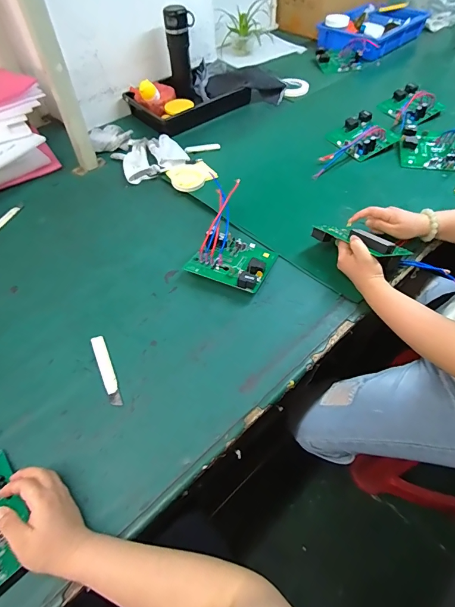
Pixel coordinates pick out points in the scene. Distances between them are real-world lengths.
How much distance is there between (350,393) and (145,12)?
123.6cm

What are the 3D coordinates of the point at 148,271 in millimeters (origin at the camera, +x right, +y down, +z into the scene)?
(-165, -67, 724)

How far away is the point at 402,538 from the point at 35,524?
1076mm

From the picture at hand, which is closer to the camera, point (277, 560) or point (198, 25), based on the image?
point (277, 560)

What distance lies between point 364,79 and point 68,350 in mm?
1466

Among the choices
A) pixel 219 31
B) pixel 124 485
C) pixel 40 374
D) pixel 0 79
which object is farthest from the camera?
pixel 219 31

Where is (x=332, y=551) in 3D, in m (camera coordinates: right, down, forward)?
(0.310, 0.730, 1.022)

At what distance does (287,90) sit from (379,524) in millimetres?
1425

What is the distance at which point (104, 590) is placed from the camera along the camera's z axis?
0.372 metres

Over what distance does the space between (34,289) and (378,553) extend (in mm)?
1189

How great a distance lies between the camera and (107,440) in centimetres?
52.7

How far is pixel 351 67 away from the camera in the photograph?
1.330m

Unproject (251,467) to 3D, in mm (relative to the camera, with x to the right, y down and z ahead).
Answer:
(67, 452, 955)

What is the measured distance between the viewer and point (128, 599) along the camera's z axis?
366mm

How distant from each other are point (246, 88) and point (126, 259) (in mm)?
780

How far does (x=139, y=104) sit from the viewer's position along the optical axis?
109.9 centimetres

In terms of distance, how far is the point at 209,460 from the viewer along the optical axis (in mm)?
504

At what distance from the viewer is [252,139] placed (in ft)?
3.363

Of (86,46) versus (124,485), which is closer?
(124,485)

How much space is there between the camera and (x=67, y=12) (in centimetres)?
90.0

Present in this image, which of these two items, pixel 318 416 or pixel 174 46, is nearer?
pixel 318 416

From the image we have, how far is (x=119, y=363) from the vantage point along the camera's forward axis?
1.982 ft

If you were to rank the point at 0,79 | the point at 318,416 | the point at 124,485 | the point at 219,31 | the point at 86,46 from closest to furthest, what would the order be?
the point at 124,485
the point at 318,416
the point at 0,79
the point at 86,46
the point at 219,31
